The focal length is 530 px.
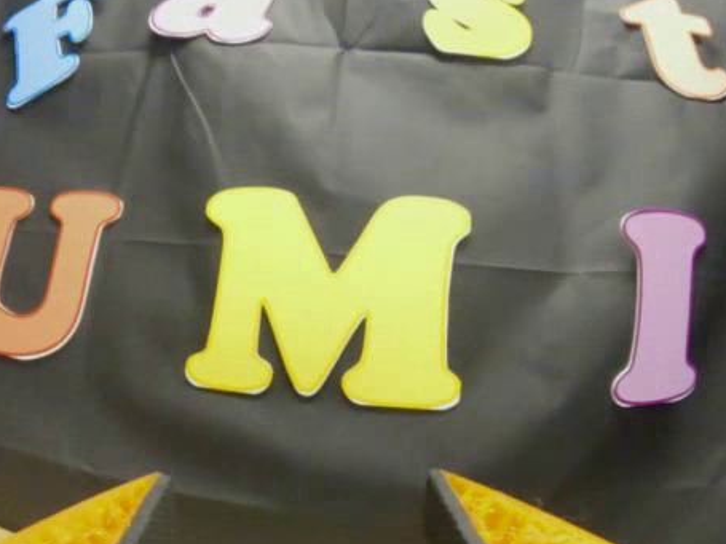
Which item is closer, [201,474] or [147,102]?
[201,474]

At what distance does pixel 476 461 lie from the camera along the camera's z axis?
62.7 centimetres

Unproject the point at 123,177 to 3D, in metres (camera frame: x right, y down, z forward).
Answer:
(-0.388, -0.177, 0.765)

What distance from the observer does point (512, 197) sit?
2.489 feet

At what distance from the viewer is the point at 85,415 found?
2.035 ft

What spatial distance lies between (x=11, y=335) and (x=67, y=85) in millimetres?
569

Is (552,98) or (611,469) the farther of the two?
(552,98)

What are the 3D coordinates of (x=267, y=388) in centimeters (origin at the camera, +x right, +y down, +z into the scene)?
(-12.3, 17.3, 64.9)

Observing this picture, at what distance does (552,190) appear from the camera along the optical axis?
76.8cm

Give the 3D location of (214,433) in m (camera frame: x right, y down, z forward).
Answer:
(-0.188, 0.239, 0.620)

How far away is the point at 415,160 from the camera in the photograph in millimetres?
776

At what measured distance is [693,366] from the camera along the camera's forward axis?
0.691m

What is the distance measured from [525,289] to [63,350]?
67.7 centimetres

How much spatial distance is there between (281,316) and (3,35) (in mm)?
1082

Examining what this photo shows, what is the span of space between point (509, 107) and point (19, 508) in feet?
3.577

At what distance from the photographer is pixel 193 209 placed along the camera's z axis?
74.0 cm

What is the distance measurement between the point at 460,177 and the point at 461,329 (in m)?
0.263

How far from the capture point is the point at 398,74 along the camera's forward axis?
0.842 metres

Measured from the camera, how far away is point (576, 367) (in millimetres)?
674

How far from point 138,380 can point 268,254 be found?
0.271m

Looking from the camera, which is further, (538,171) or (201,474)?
(538,171)
